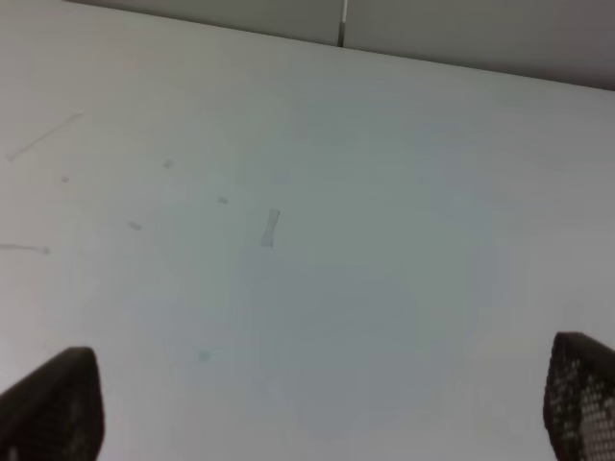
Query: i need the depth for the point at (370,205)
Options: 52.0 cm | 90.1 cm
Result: 52.0 cm
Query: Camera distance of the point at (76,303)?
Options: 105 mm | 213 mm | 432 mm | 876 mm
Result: 432 mm
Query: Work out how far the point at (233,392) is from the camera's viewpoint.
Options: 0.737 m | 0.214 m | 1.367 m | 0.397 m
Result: 0.397 m
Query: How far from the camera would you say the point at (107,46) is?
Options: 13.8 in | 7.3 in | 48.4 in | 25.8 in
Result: 25.8 in
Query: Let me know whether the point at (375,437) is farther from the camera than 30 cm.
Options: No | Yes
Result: Yes
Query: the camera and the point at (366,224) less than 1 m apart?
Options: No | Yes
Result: Yes
